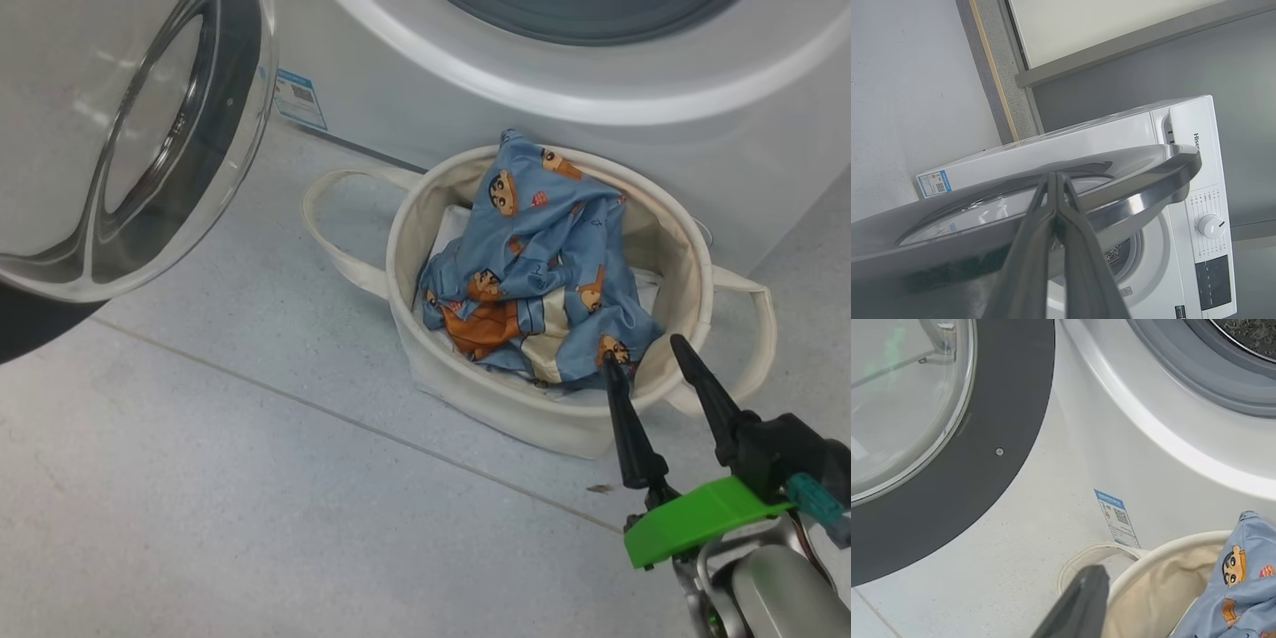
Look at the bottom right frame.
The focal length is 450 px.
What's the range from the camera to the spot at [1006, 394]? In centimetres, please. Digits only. 53.7
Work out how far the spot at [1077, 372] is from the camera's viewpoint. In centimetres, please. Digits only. 61.1
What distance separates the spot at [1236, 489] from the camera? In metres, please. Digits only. 0.479
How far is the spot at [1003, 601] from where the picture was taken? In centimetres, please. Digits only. 85.2
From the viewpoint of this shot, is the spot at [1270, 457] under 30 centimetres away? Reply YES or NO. NO.
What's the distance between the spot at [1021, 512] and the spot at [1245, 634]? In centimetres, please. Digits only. 80.7
